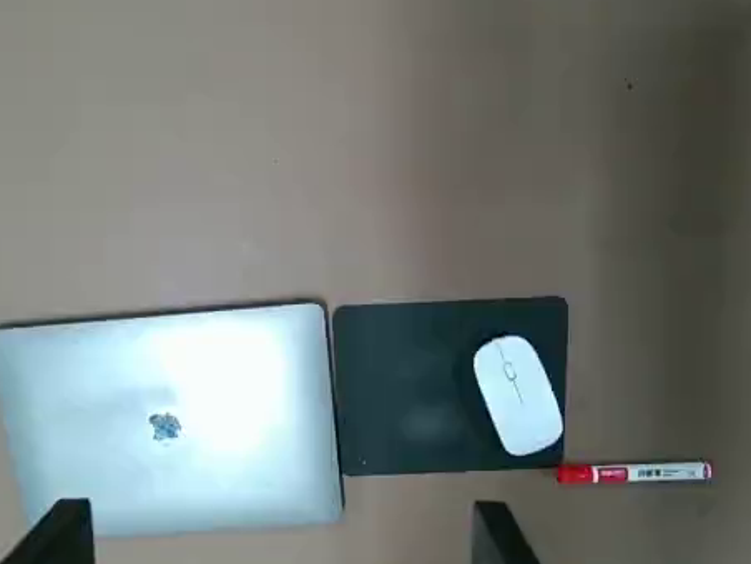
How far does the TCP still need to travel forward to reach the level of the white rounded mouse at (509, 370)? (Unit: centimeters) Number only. 40.0
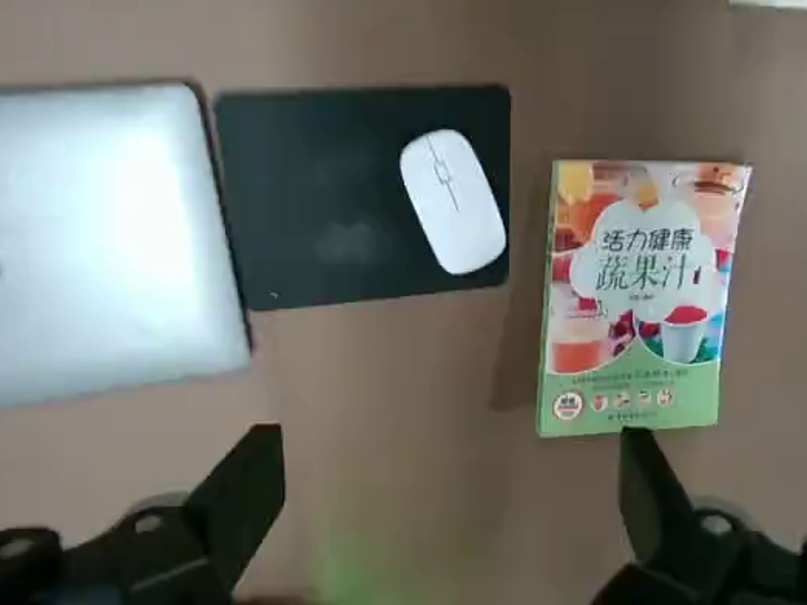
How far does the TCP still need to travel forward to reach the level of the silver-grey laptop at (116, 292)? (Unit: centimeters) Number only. 25.1
